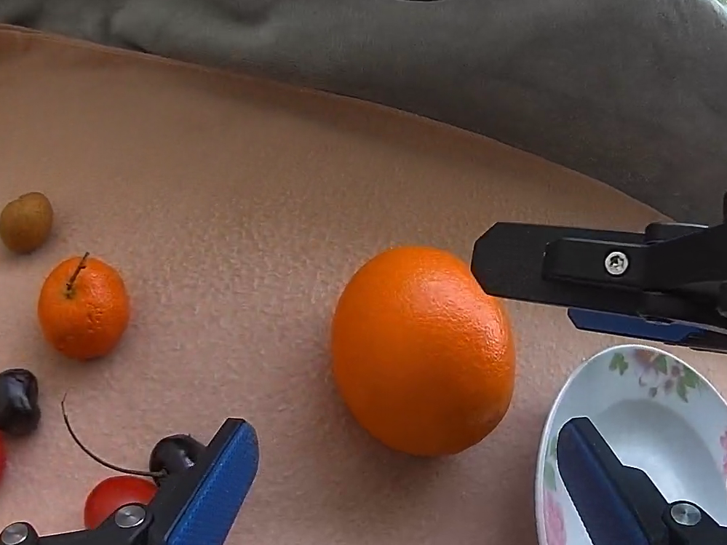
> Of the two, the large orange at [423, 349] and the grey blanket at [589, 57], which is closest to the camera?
The large orange
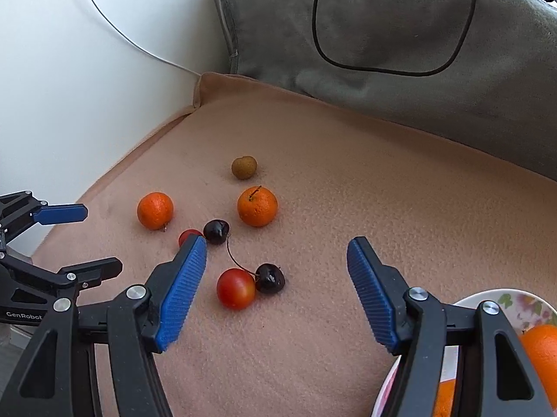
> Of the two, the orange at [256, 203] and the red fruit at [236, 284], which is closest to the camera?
The red fruit
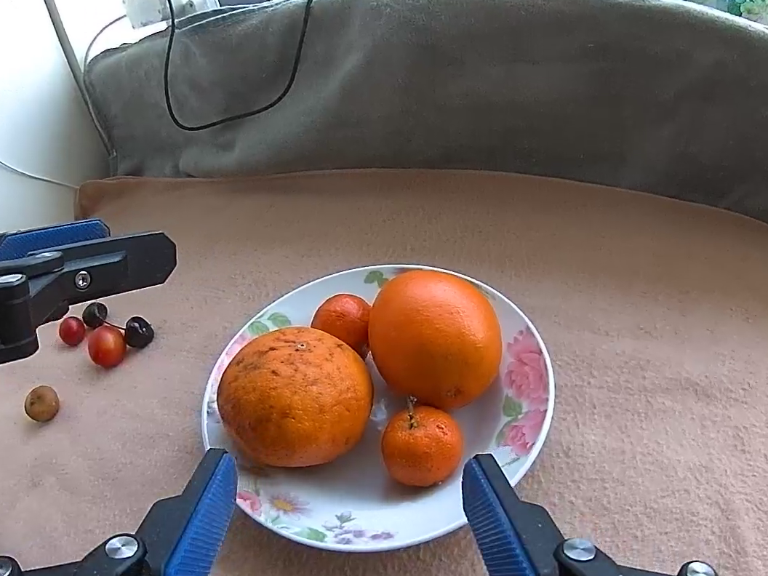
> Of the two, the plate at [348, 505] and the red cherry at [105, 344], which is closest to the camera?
The plate
